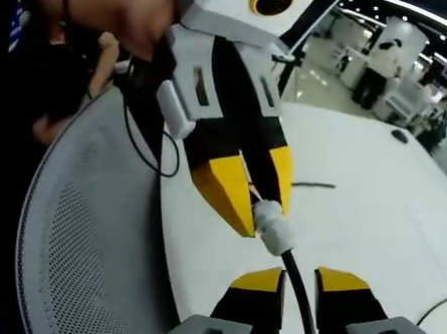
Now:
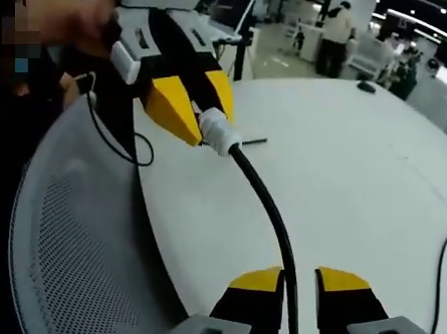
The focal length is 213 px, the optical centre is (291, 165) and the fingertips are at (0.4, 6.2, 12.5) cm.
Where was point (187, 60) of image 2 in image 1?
[251, 126]
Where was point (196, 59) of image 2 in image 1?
[261, 128]
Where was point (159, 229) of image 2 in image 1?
[170, 244]
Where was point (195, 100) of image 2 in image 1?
[253, 184]
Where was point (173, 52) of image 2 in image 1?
[236, 113]
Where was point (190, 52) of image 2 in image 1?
[256, 117]
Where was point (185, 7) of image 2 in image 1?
[259, 44]
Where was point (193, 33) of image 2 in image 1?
[262, 84]
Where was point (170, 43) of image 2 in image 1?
[234, 99]
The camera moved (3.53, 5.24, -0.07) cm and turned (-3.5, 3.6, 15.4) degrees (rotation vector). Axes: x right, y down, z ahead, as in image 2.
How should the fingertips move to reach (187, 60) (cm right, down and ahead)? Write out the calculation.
Same point in image 1: (251, 126)
Lens distortion: too large to triangulate
Depth ~ 13.8 cm
Right of the camera ~ -8.2 cm
Down from the camera ~ -8.3 cm
Offset = (right, down, depth) - fingertips = (-8.2, -8.3, 13.8) - (0.4, 6.2, 12.5) = (-8.6, -14.5, 1.3) cm
Would closing now pinch that exact spot? no
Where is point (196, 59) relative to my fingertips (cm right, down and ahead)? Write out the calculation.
Same point in image 1: (261, 128)
Lens distortion: too large to triangulate
Depth ~ 13.5 cm
Right of the camera ~ -7.2 cm
Down from the camera ~ -8.0 cm
Offset = (right, down, depth) - fingertips = (-7.2, -8.0, 13.5) - (0.4, 6.2, 12.5) = (-7.6, -14.2, 1.0) cm
Would closing now pinch that exact spot? no
